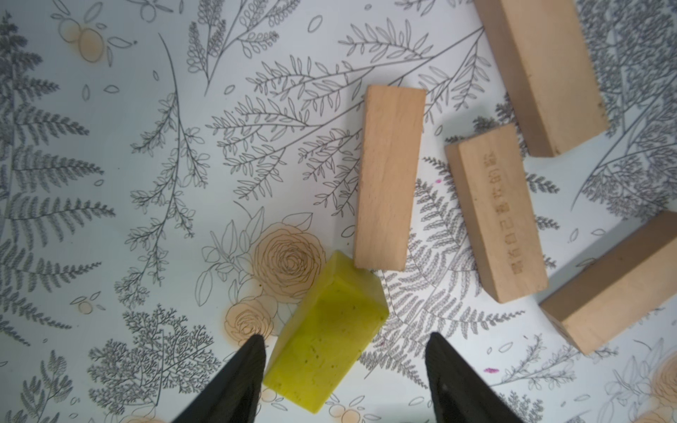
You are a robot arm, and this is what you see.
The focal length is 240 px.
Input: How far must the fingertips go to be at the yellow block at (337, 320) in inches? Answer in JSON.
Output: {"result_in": 0.4}
